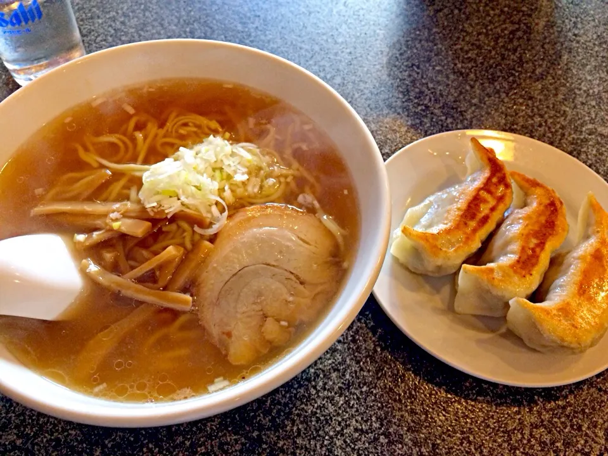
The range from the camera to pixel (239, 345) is 13 inches.
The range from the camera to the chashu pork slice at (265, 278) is 13 inches.
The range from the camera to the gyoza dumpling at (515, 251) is 15 inches.
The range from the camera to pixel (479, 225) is 15 inches.
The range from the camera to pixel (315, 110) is 14 inches.
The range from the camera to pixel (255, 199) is 15 inches.
